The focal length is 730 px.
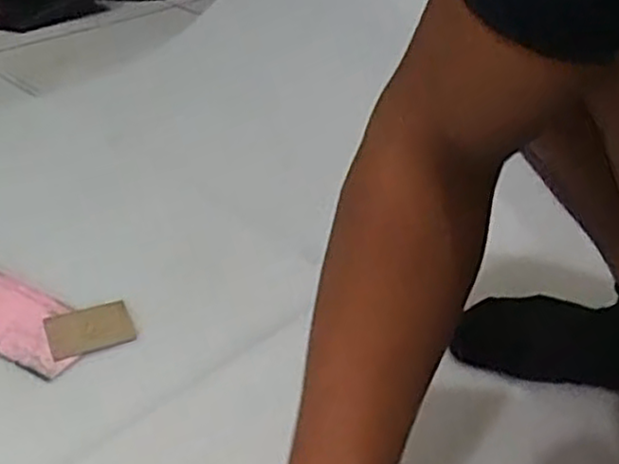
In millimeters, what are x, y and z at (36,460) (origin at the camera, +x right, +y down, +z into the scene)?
(-199, 167, 539)

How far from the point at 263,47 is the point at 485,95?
823 millimetres

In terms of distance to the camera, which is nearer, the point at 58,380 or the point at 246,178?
the point at 58,380

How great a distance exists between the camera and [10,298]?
670 millimetres

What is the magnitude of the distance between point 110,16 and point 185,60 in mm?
260

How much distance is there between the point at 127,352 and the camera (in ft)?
2.060

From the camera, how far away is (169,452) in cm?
55.3

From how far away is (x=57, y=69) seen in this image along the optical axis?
1143 millimetres

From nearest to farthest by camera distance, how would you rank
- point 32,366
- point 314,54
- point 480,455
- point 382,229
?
point 382,229
point 480,455
point 32,366
point 314,54

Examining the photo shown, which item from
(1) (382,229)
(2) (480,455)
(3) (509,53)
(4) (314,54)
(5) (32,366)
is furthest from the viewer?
(4) (314,54)

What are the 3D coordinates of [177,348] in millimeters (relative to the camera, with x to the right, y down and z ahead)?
(-114, 101, 638)

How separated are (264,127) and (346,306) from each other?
0.824m

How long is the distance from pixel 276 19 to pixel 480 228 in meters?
0.811

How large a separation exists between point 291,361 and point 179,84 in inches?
24.18

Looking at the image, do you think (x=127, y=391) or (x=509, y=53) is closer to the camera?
(x=509, y=53)

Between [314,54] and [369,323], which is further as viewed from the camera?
[314,54]

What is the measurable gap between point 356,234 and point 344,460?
116 mm

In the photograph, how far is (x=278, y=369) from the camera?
61.5 cm

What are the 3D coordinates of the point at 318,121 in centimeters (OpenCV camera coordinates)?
(1.5, -18.4, 122.6)

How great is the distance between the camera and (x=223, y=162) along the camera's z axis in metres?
1.165

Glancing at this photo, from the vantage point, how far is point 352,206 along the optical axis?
0.387 m

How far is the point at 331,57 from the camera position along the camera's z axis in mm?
1177

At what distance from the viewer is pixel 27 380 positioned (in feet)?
1.958
